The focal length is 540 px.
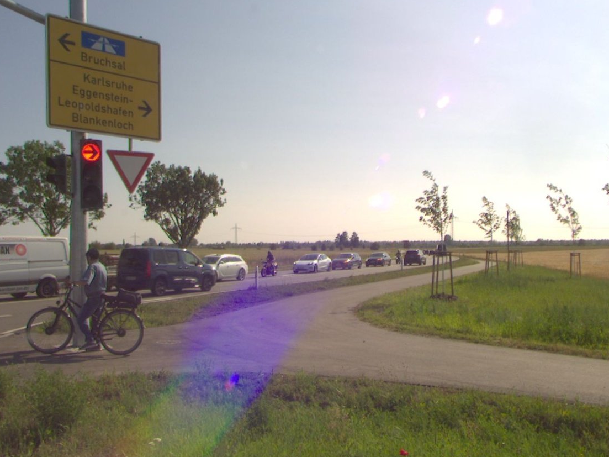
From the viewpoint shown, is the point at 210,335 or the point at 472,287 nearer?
the point at 210,335

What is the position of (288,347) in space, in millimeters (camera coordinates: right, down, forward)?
(-305, 2149, 10068)

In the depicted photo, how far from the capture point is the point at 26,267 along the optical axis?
1977cm

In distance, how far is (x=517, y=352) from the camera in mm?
10083

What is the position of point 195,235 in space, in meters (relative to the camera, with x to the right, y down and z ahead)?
(-10.51, 0.62, 52.43)

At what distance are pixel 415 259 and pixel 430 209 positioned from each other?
36596mm

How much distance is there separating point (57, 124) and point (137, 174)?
1.53 meters

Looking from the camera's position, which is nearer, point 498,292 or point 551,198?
point 498,292

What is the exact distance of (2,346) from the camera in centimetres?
899

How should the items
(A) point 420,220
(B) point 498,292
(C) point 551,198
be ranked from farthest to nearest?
(C) point 551,198 > (B) point 498,292 > (A) point 420,220

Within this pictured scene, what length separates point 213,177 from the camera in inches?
1973

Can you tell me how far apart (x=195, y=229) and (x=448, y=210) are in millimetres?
34780

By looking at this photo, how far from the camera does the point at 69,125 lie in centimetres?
904

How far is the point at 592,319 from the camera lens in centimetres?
1325

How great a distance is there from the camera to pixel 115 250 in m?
19.8

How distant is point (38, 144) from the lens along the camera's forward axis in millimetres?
37722

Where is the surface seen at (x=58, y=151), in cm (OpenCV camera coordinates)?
(-1685, -503, 3740)

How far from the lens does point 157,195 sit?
4886 centimetres

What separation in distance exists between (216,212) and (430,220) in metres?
30.2

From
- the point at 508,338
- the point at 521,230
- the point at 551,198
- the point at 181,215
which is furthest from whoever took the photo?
the point at 521,230

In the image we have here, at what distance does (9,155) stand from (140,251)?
21.8m

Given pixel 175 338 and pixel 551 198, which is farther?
pixel 551 198

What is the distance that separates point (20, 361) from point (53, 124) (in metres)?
3.63
